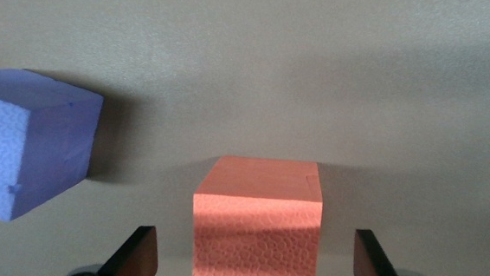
What's the camera depth reading for the orange block at (258, 207)? Answer in a sentence. It's about 152 millimeters away.
I'd like the distance from the camera to the purple block at (48, 117). Tell me briefly. Roughly 166 millimeters from the viewpoint.
To center the purple block at (48, 117) on the gripper's axis, what sideways and vertical motion is required? Answer in a sentence. Move 104 millimeters to the left and 63 millimeters up to align with the purple block at (48, 117).
image from the wrist: is it up or down to get on the orange block at (258, 207)
Answer in a sentence. Go up.
